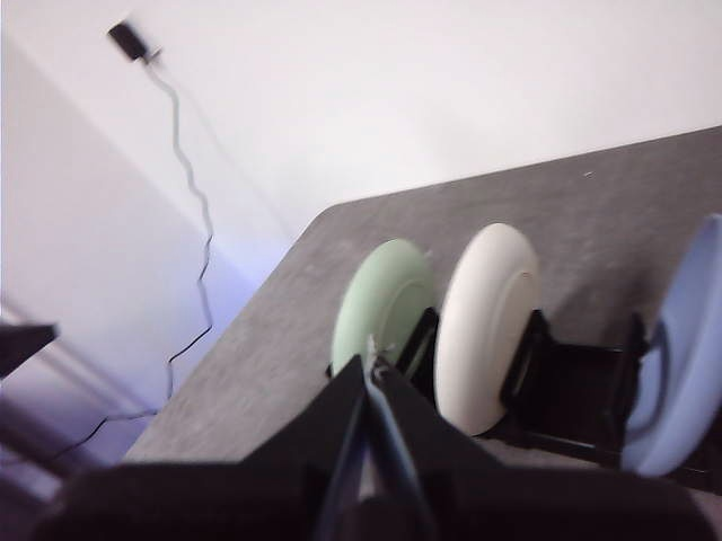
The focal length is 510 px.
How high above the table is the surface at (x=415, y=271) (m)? It's 0.140 metres up.
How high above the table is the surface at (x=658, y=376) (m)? It's 0.018 metres up.
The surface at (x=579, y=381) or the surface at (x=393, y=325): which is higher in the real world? It's the surface at (x=393, y=325).
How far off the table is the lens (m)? It's 0.437 metres up.
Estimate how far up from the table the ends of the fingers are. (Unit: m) The tips are 0.354 metres up.
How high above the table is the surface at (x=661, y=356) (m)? It's 0.022 metres up.
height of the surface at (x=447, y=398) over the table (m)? It's 0.135 metres up.
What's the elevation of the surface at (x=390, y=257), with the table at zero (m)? It's 0.180 metres up.
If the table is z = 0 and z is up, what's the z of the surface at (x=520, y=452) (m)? Its height is 0.000 metres.
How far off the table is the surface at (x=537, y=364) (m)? Its height is 0.030 metres.
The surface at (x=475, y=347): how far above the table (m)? It's 0.157 metres up.
